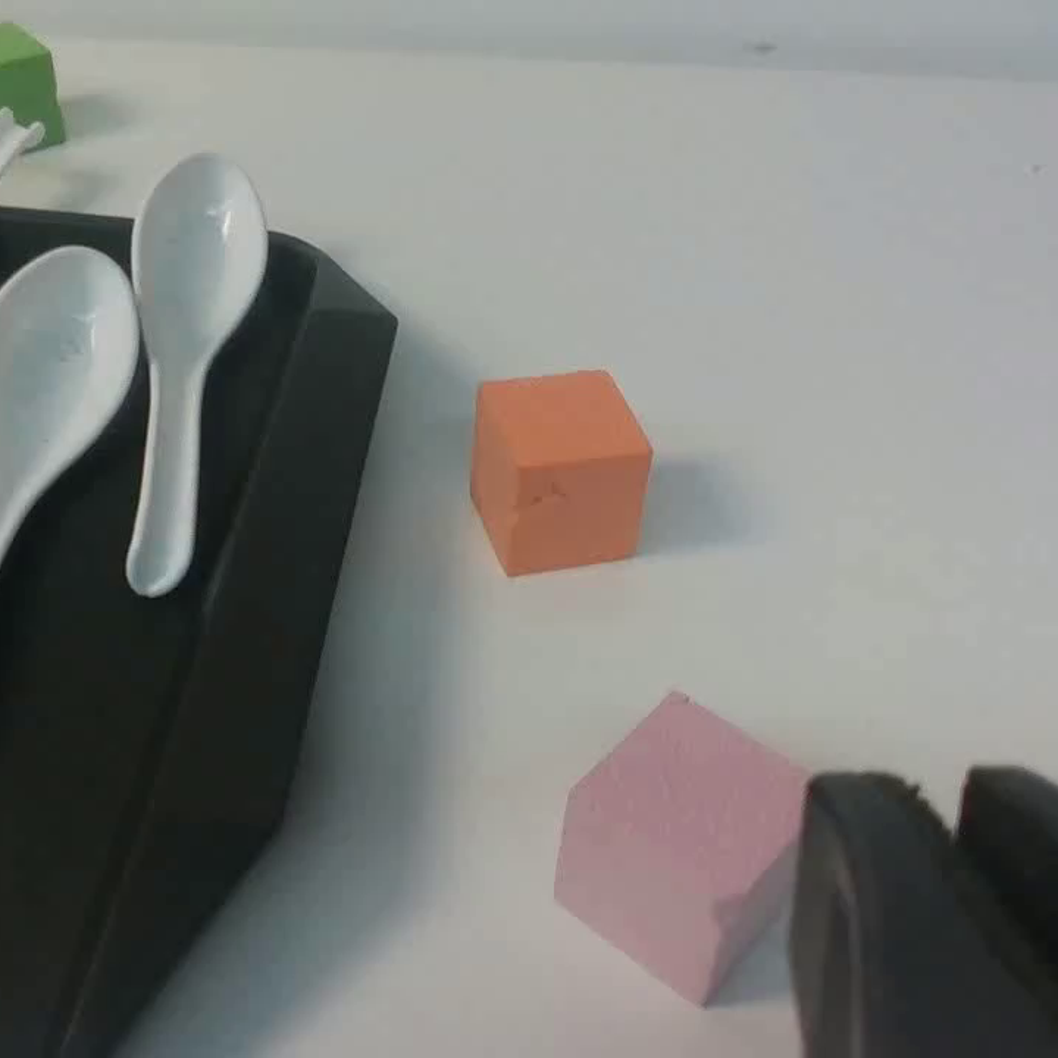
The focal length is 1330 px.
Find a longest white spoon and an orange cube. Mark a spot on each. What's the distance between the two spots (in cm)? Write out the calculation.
Longest white spoon: at (12, 440), depth ≈ 32.1 cm
Orange cube: at (560, 466), depth ≈ 29.5 cm
Gap in the image plane ≈ 12.9 cm
Depth gap = 32.1 - 29.5 = 2.6 cm
Distance = √(gap in the image plane² + depth gap²) = √(12.9² + 2.6²) = 13.2 cm
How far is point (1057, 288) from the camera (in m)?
0.41
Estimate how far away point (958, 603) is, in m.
0.31
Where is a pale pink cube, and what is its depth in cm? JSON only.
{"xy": [673, 838], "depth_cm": 23.1}
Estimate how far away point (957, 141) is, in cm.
47.7
